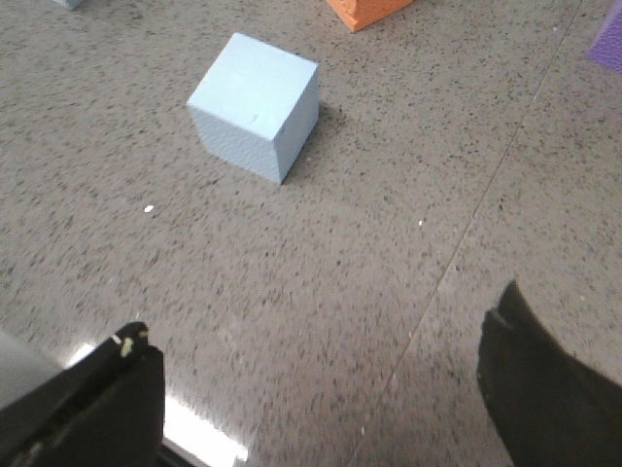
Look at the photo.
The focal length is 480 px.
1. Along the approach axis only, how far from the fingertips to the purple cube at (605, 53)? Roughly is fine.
About 29cm
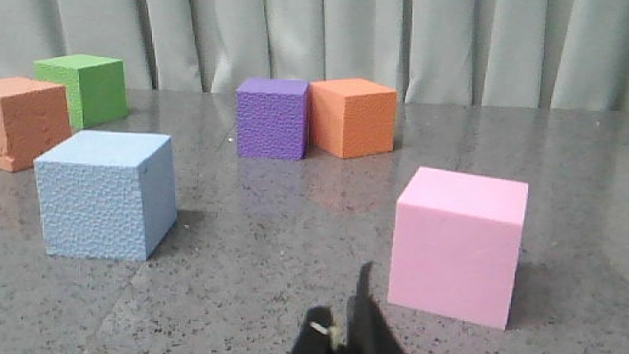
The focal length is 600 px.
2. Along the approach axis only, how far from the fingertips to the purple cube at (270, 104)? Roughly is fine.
About 42cm
